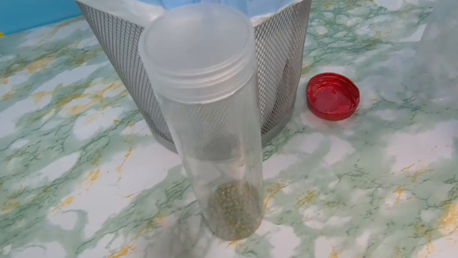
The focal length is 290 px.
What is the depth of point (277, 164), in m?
0.310
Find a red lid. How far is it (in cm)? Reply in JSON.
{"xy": [331, 90], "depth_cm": 36.9}
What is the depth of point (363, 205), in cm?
28.1
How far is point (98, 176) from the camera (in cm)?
30.7
